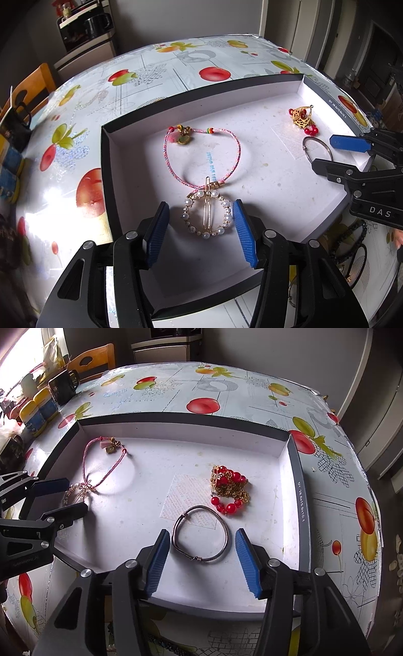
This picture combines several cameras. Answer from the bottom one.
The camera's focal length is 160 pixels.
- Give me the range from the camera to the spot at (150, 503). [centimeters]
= 14.5
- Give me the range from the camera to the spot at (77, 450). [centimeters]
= 18.4
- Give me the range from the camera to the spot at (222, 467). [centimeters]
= 15.1
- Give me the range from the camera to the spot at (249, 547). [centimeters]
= 8.9
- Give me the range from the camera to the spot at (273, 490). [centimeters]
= 15.3
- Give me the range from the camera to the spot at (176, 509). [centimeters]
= 14.2
